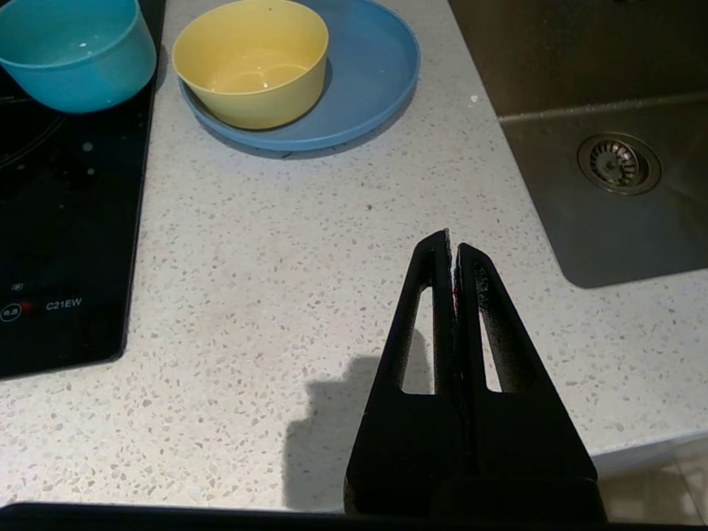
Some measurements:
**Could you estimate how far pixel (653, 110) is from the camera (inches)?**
27 inches.

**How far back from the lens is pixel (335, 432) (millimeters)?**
271 millimeters.

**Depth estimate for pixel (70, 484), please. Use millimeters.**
270 millimeters.

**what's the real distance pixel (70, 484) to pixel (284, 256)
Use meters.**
0.18 meters.

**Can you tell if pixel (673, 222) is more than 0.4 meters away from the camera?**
Yes.

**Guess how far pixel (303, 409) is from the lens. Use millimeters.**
280 millimeters.

